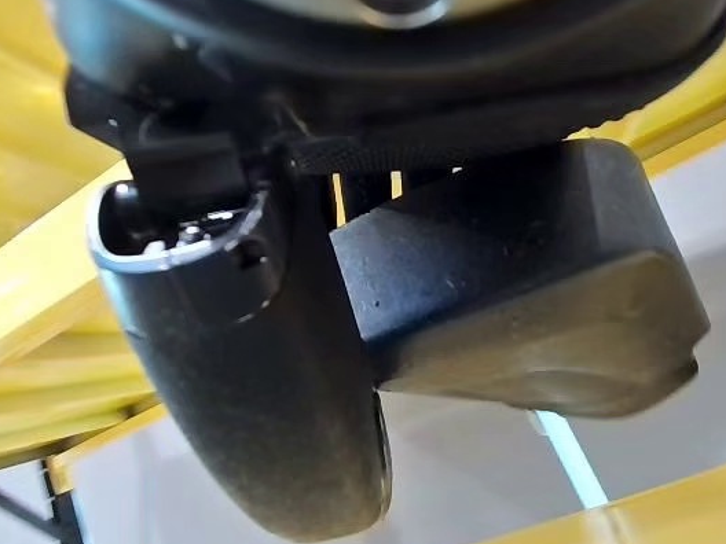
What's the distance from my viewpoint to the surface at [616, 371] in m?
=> 0.091 m
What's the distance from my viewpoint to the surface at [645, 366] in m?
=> 0.090 m
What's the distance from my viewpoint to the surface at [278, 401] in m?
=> 0.067 m
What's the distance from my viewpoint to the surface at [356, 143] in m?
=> 0.061 m
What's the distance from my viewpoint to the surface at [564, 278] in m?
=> 0.072 m
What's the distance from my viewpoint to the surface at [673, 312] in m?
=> 0.079 m
